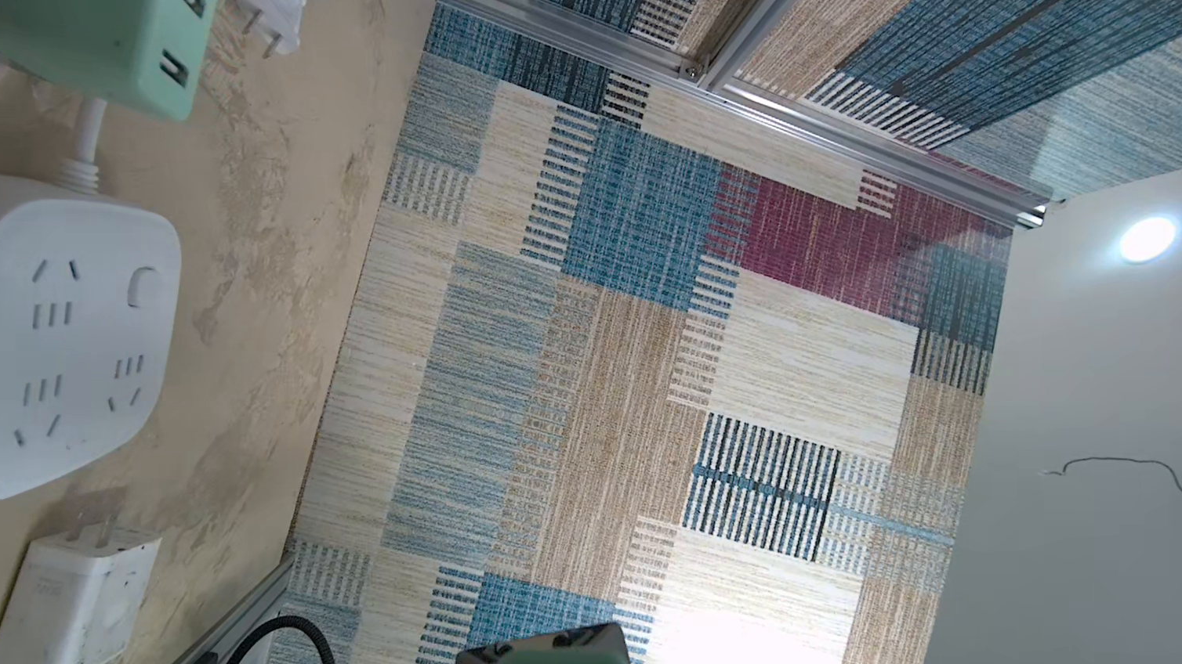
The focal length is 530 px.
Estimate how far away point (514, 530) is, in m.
0.72
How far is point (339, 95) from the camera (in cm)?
44.1
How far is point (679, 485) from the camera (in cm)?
75.8
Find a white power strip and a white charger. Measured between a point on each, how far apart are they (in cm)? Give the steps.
White power strip: at (11, 333), depth ~ 16.2 cm
White charger: at (76, 616), depth ~ 23.0 cm
Difference in the image plane ~ 11.9 cm
Depth difference = 23.0 - 16.2 = 6.8 cm
Total distance = sqrt(difference in the image plane**2 + depth difference**2) = sqrt(11.9**2 + 6.8**2) = 13.7 cm
